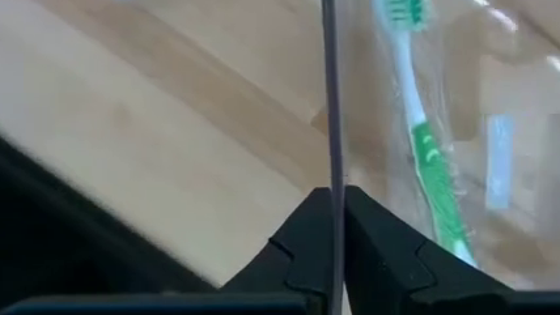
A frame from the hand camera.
camera-to-green-handled toothbrush near x=418, y=114 distance (mm) = 169
depth of point x=232, y=55 (mm) = 177
viewer distance to point x=423, y=54 (mm) = 161
farther from camera (point x=518, y=218 vs point x=382, y=242) = point x=518, y=218
